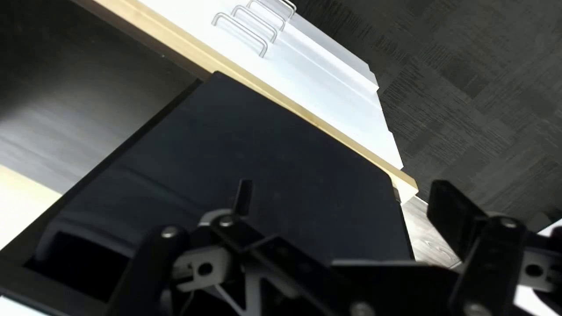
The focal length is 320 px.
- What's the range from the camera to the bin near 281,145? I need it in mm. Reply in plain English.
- The camera is 398 millimeters from the bin near 281,145.
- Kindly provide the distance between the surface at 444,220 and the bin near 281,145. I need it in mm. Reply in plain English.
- Somewhere around 266 millimeters.
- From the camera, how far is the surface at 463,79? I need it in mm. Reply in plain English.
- Roughly 1340 millimeters.
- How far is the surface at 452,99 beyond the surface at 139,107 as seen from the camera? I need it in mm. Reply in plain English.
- That's about 861 millimeters.
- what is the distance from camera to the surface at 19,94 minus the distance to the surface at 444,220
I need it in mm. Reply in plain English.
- Around 397 millimeters, I think.
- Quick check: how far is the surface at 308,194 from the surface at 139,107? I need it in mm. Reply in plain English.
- It's about 339 millimeters.
